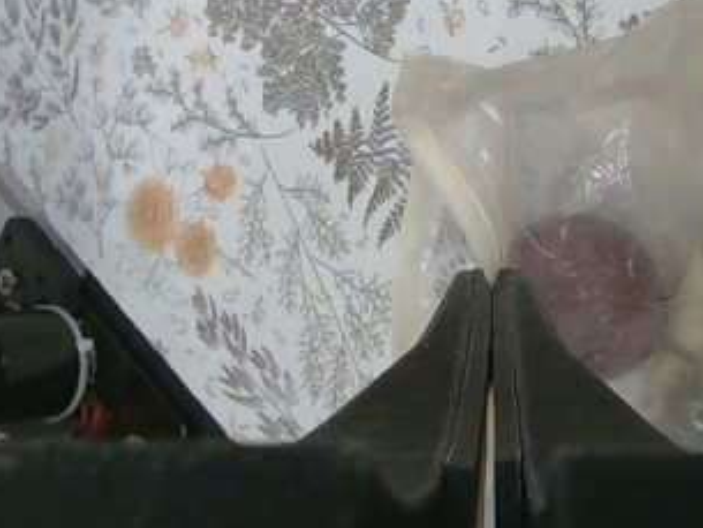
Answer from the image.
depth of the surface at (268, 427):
19 in
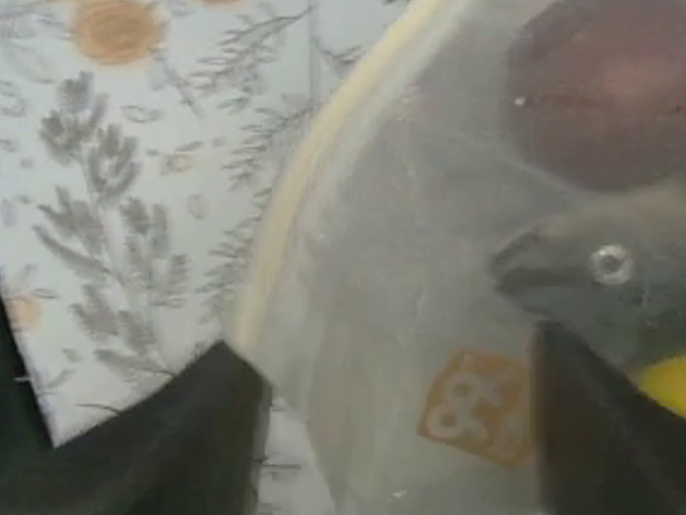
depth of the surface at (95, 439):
4 in
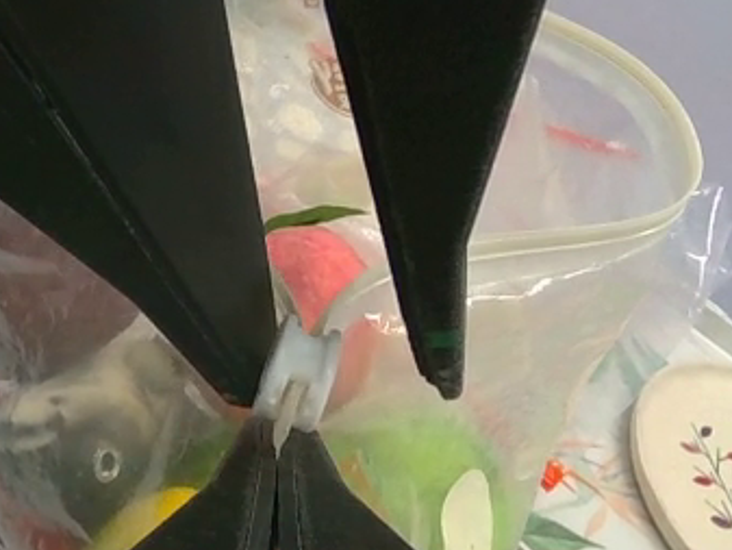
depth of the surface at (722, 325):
25 in
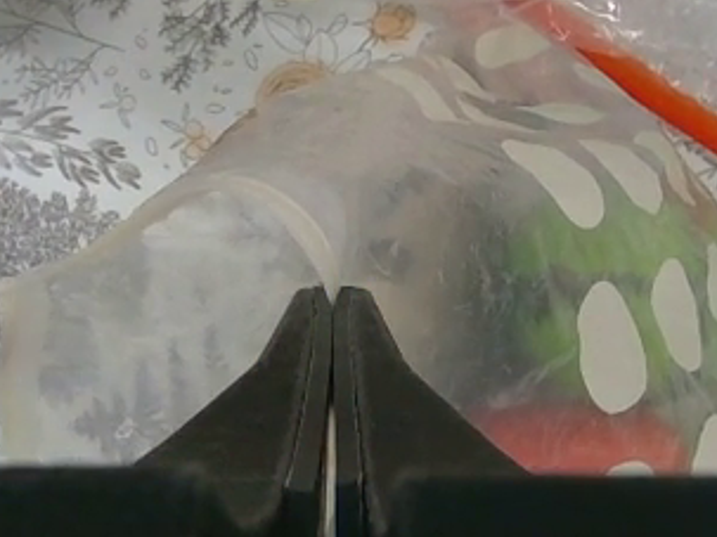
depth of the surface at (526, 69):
14 in
